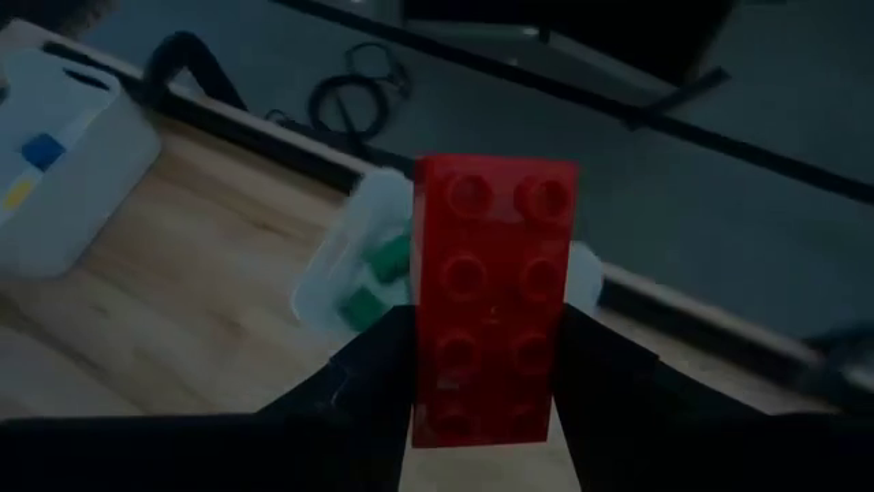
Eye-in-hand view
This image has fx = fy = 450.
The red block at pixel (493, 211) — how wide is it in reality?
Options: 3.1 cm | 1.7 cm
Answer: 3.1 cm
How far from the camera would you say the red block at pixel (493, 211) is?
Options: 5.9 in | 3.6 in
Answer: 3.6 in
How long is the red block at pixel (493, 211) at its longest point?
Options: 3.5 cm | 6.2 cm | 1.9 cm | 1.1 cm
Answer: 6.2 cm
